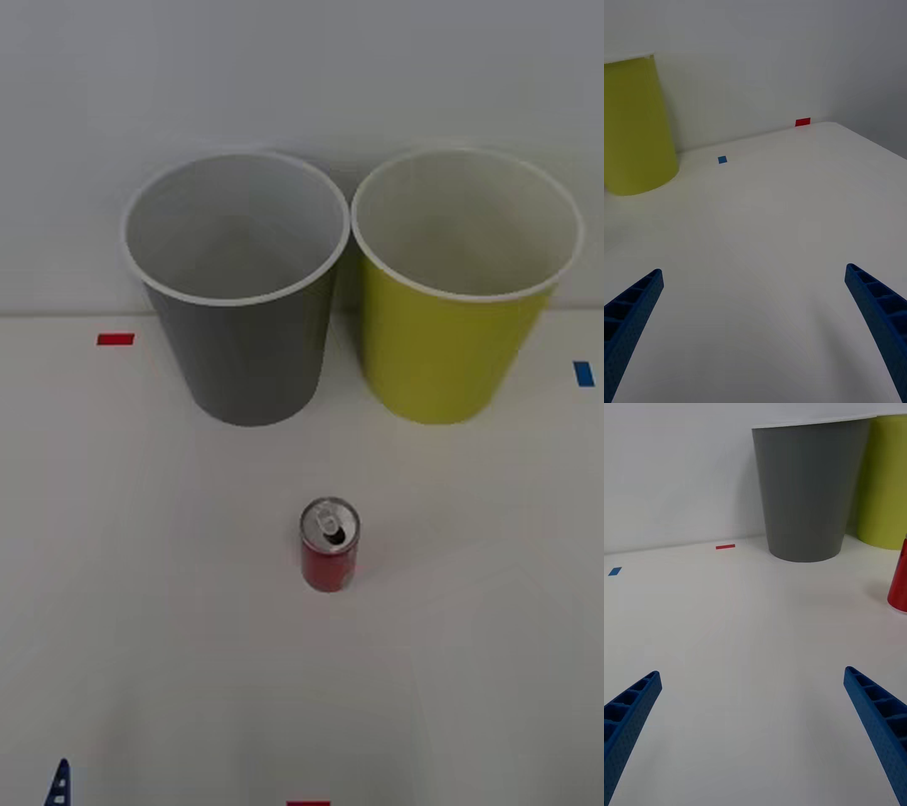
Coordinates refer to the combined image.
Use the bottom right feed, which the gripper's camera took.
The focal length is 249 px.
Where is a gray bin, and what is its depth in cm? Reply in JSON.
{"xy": [809, 491], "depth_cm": 40.4}
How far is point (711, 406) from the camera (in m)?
0.464
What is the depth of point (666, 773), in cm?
20.2
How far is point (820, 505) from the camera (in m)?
0.418
